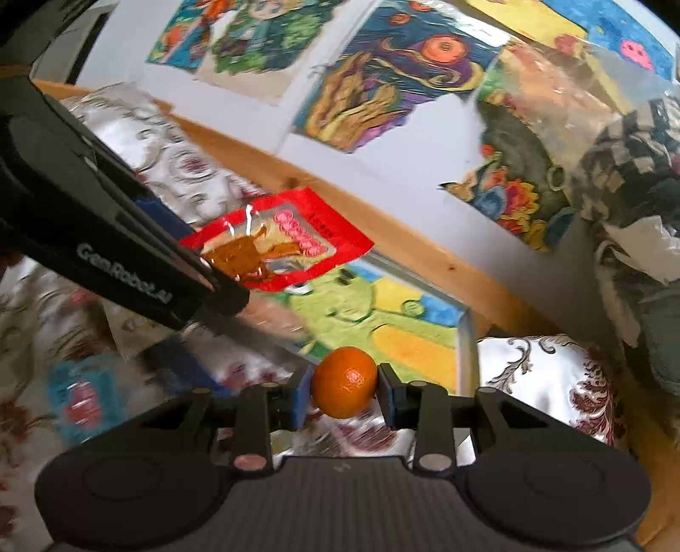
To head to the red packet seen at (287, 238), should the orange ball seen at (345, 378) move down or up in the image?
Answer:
Up
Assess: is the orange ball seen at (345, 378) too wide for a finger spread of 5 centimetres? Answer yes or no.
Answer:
No
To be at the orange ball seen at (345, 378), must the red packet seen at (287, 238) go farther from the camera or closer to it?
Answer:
Closer
